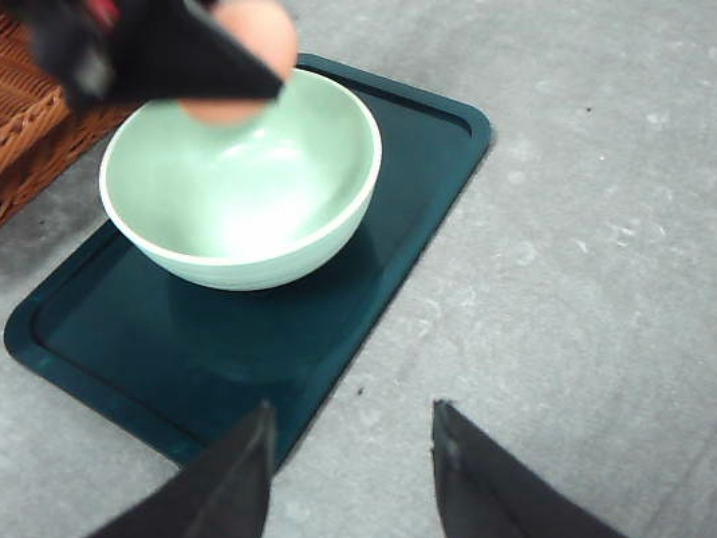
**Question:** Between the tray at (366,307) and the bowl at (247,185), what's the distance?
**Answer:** 9.9 centimetres

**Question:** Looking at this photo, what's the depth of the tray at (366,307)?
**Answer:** 30.5 centimetres

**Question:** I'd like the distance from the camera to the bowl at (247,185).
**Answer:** 33.8 centimetres

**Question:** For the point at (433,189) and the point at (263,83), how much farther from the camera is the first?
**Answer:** 11.4 centimetres

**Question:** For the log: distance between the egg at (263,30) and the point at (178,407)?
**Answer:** 16.9 centimetres

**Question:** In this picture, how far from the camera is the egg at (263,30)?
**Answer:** 24.4 centimetres

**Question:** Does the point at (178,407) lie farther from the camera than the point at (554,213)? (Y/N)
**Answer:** N

